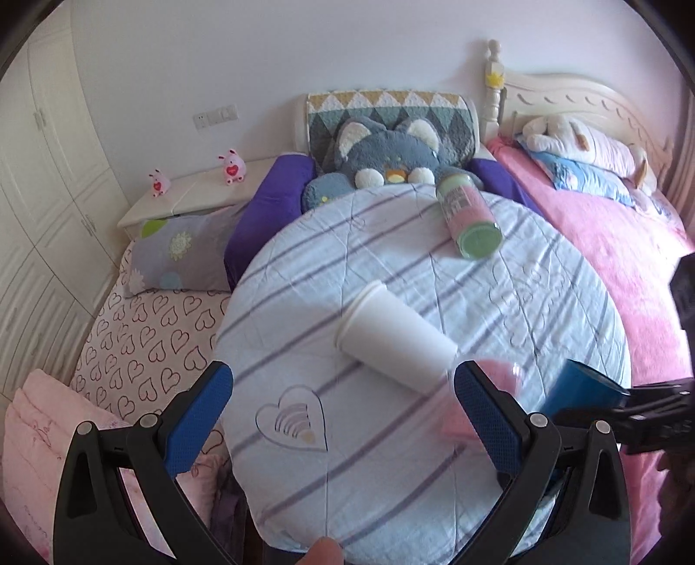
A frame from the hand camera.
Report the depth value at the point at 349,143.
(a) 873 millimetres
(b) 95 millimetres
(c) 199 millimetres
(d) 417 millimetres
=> (a) 873 millimetres
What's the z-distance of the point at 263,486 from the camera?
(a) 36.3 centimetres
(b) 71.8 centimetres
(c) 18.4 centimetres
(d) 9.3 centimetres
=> (c) 18.4 centimetres
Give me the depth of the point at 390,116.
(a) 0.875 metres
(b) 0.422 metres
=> (a) 0.875 metres
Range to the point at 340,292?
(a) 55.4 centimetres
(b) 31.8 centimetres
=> (b) 31.8 centimetres
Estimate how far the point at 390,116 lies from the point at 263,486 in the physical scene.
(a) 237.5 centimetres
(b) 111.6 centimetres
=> (b) 111.6 centimetres
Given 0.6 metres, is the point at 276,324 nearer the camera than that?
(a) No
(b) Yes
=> (b) Yes
